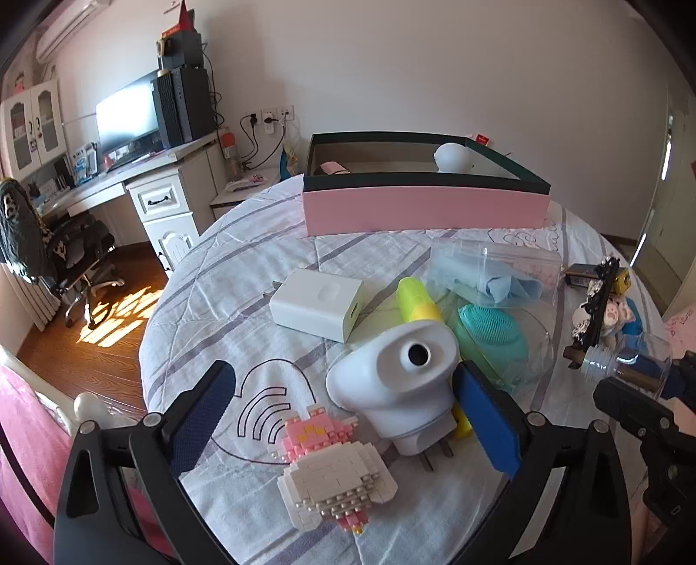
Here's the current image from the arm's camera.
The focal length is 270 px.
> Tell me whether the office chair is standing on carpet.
No, it's on a wood floor.
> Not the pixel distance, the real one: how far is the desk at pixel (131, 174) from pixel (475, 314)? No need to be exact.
I'd say 124 cm.
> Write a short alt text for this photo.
A robot gripper reaches over a cloth-covered table scattered with small items, with a desk and computer in the background.
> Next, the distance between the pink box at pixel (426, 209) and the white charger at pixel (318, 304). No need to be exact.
Around 16 cm.
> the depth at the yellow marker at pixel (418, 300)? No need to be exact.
15 cm or so.
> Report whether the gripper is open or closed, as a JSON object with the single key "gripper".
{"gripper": "open"}
